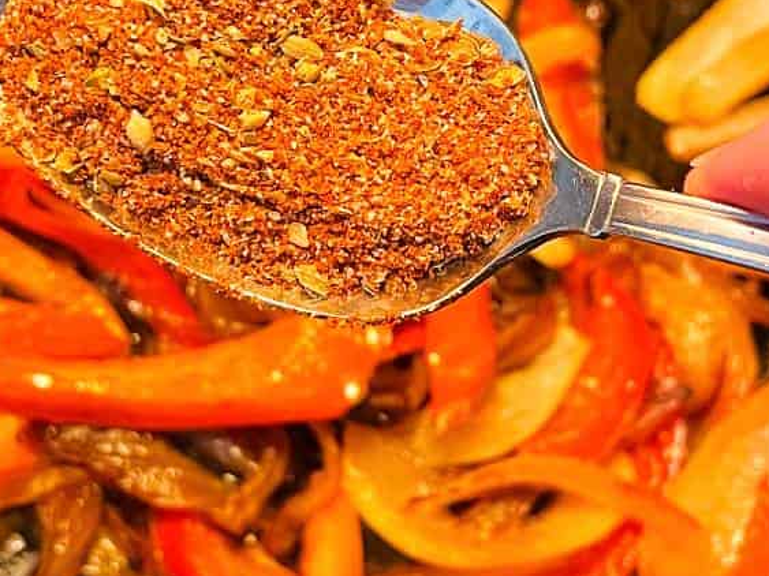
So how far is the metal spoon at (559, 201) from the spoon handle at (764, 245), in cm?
3 centimetres

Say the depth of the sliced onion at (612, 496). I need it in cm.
26 centimetres

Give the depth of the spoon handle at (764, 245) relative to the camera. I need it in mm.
209 millimetres

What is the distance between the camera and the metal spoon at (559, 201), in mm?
226 millimetres

